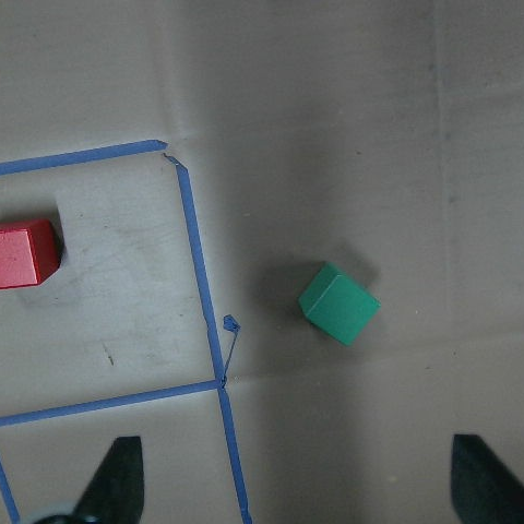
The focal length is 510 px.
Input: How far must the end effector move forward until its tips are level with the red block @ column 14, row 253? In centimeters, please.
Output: 25.4 centimeters
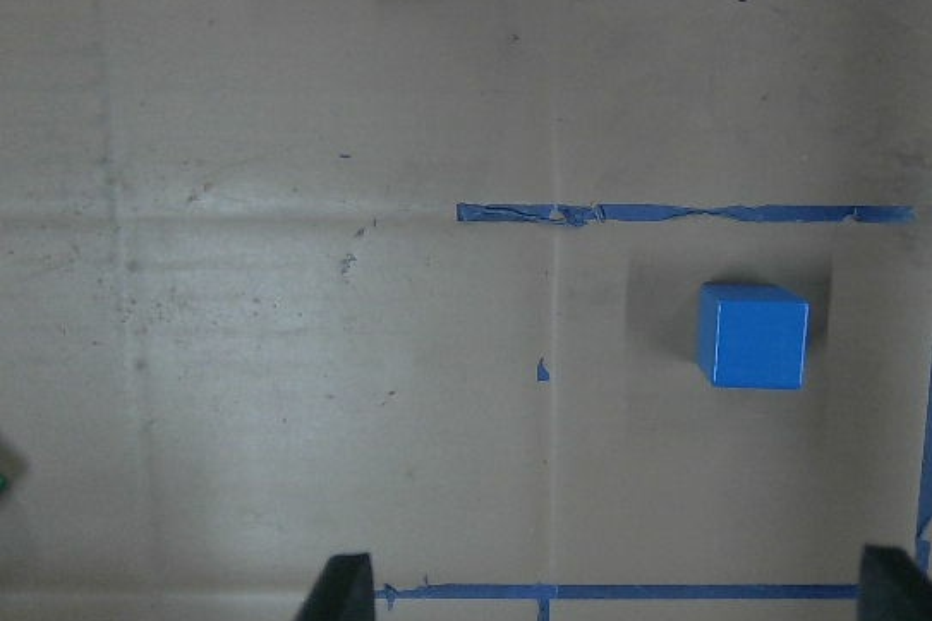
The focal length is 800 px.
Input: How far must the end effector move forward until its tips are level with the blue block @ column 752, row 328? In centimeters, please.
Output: 26.3 centimeters
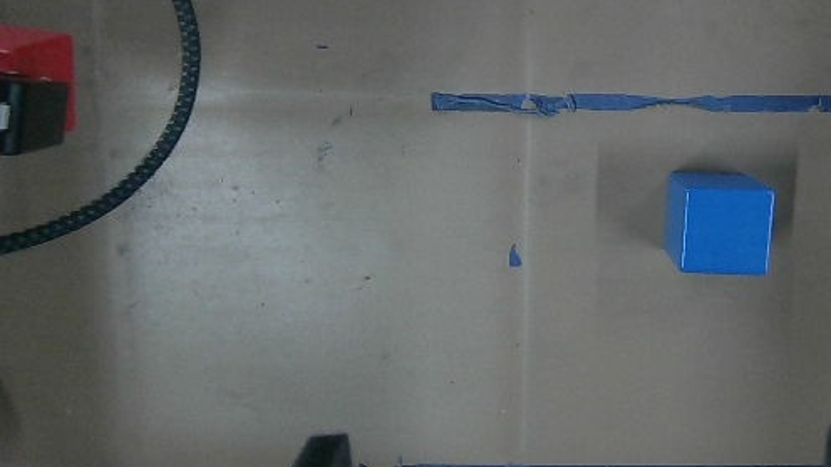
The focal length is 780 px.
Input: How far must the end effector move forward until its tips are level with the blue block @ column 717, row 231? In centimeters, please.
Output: 26.3 centimeters
